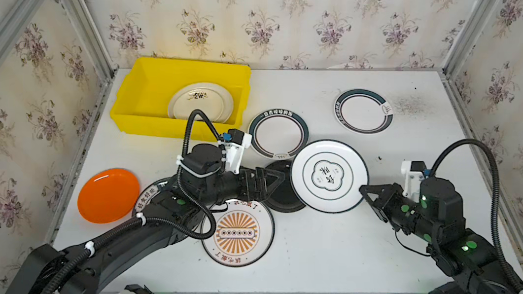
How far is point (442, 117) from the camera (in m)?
1.12
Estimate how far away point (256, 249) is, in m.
0.84
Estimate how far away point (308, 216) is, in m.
0.91
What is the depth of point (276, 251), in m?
0.85
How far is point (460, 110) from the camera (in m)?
1.19
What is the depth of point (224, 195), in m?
0.71
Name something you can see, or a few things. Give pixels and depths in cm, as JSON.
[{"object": "small green ringed plate", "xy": [363, 111], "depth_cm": 113.2}]
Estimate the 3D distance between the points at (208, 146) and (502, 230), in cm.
76.2
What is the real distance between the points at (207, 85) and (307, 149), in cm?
44.0
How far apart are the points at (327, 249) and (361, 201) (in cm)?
15.8
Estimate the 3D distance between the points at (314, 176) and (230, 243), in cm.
25.4
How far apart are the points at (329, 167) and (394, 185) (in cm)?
16.7
